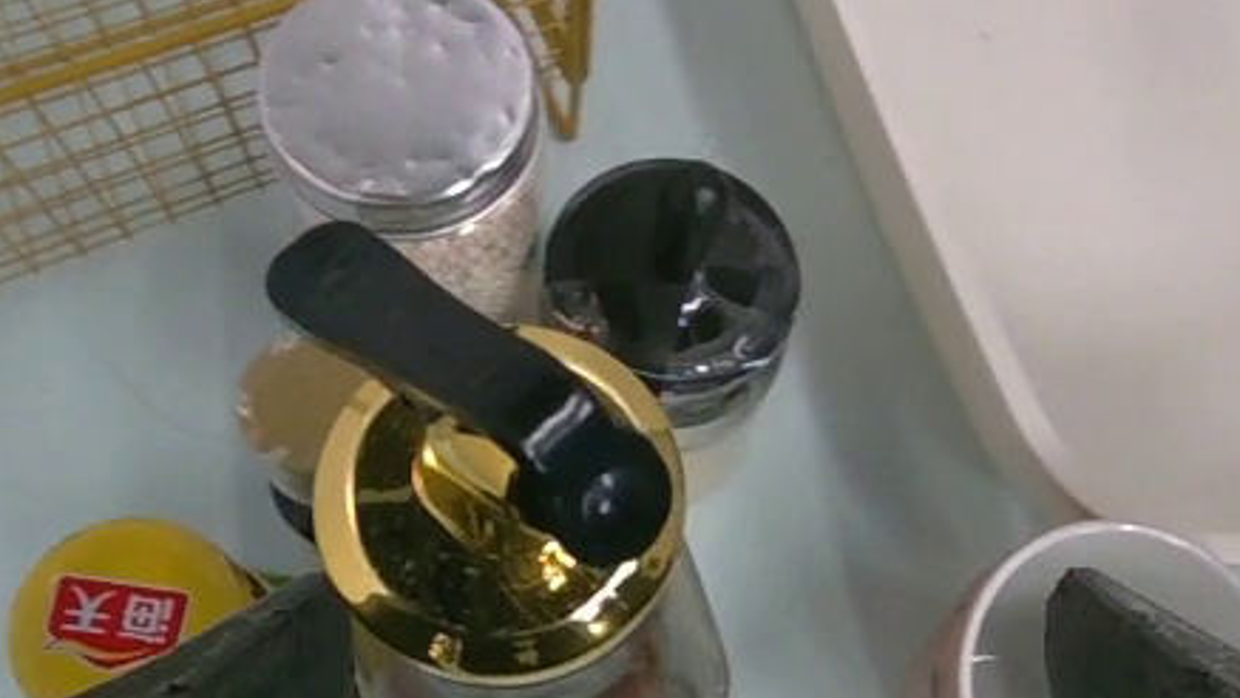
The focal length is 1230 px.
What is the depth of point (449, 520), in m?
0.110
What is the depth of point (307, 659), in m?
0.133
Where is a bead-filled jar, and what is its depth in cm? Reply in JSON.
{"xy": [395, 66], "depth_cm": 25.3}
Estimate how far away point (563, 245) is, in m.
0.287
